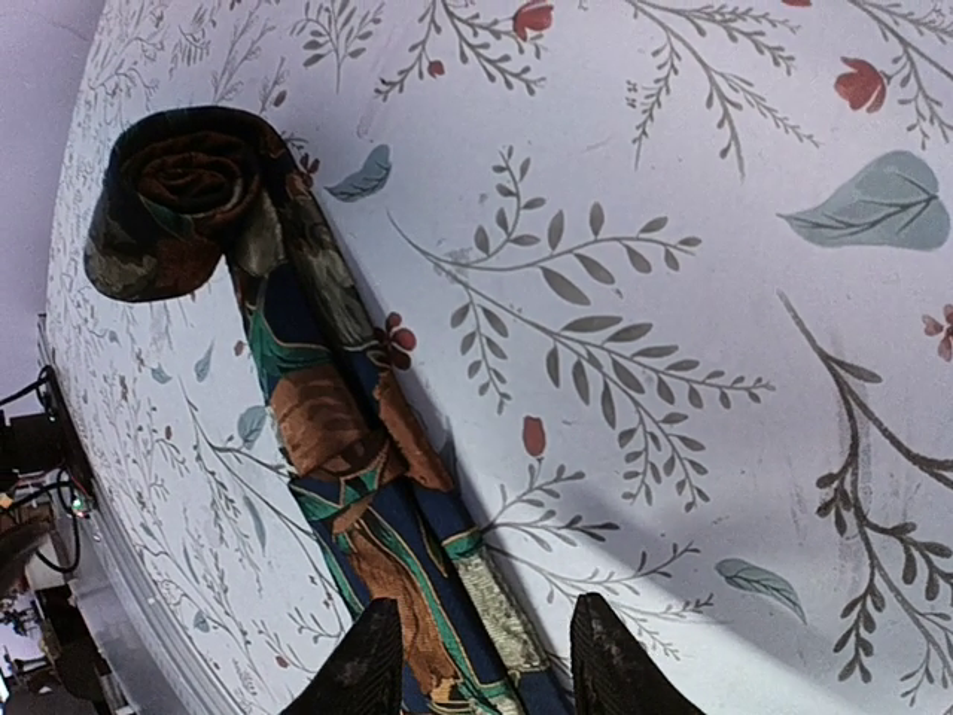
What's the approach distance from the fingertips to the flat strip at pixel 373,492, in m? approximately 0.038 m
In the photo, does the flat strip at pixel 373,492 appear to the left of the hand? yes
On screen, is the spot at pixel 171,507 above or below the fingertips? above
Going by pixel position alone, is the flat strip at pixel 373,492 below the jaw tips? no
